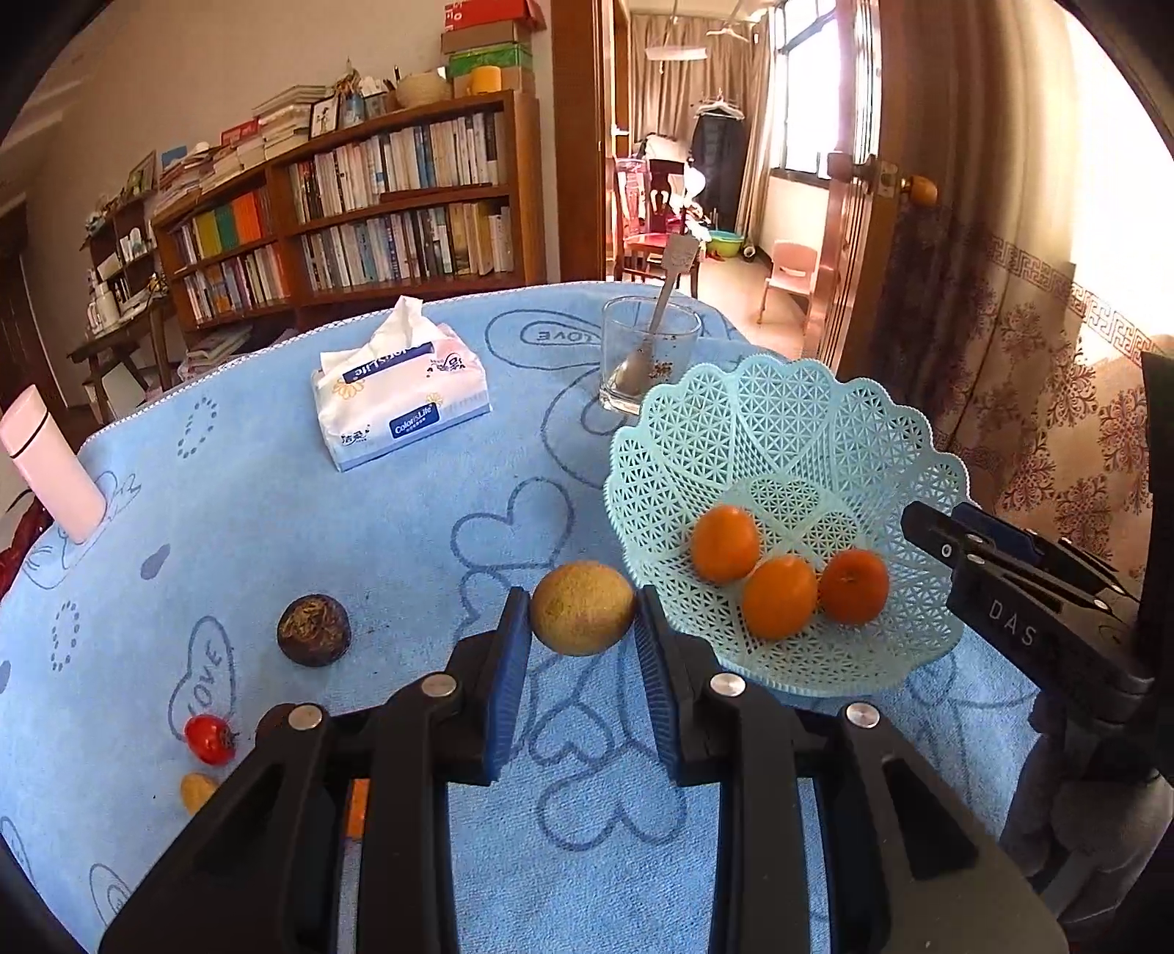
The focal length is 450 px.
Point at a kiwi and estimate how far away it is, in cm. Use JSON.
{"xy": [583, 609], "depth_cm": 10.9}
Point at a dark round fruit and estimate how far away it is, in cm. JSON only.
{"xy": [313, 630], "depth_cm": 18.7}
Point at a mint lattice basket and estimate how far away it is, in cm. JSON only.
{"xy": [790, 412], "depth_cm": 27.9}
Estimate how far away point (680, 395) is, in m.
0.27
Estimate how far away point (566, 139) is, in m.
1.01
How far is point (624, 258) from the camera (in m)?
2.65
